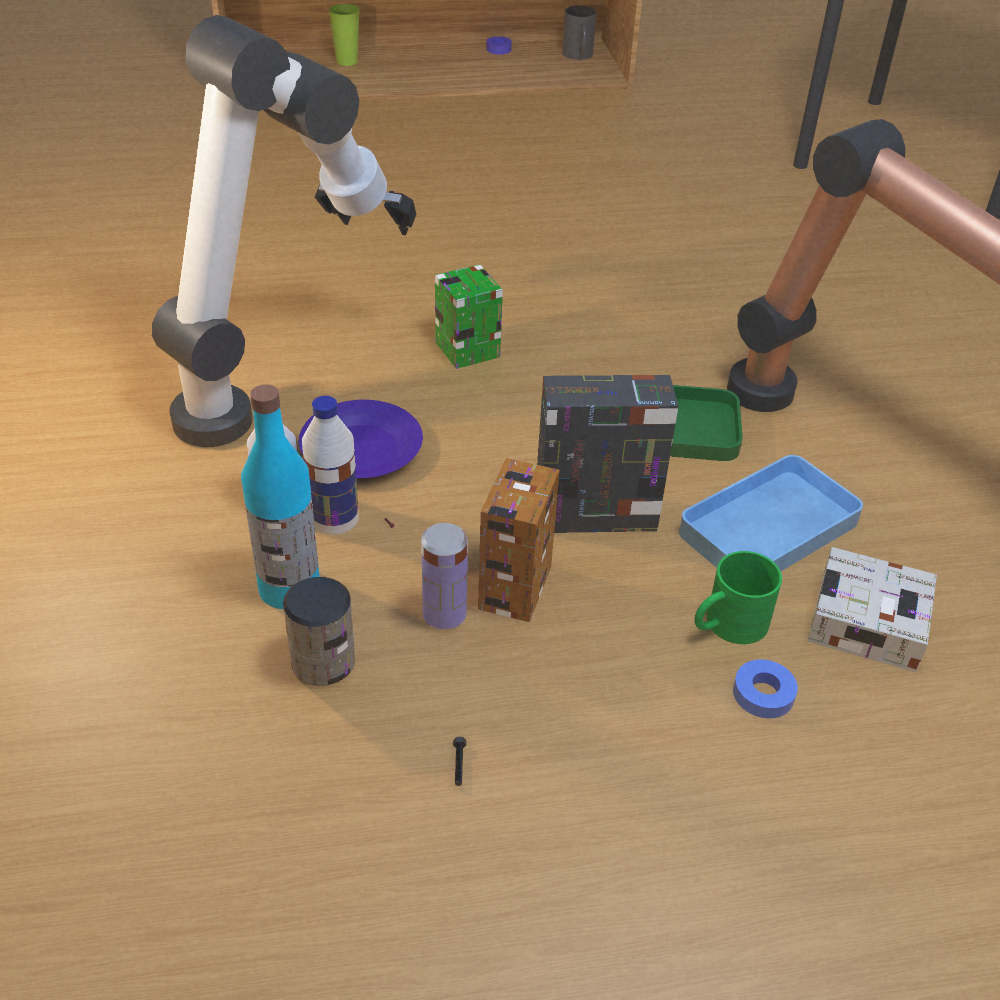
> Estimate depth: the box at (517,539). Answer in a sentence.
The box at (517,539) sits about 1.35 m away.
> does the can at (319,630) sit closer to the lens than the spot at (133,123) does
yes
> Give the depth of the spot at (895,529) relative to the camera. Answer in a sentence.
It's roughly 1.58 m from the lens.
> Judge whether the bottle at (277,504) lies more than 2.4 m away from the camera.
no
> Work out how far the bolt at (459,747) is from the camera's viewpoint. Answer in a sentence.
The depth is 1.29 m.
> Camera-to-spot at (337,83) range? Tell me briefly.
Around 1.44 m.
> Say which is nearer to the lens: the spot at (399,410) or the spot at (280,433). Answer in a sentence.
The spot at (280,433) is in front.
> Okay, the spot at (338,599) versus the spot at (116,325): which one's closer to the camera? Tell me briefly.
The spot at (338,599), by the look of it.
